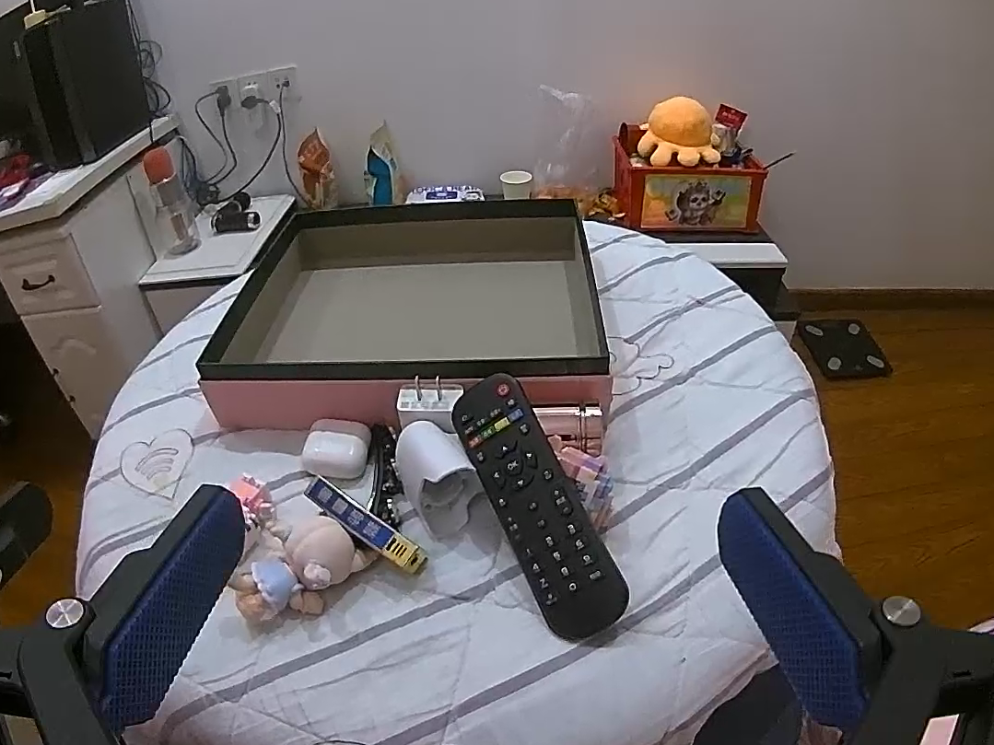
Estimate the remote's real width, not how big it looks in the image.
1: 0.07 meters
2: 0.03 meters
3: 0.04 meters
3
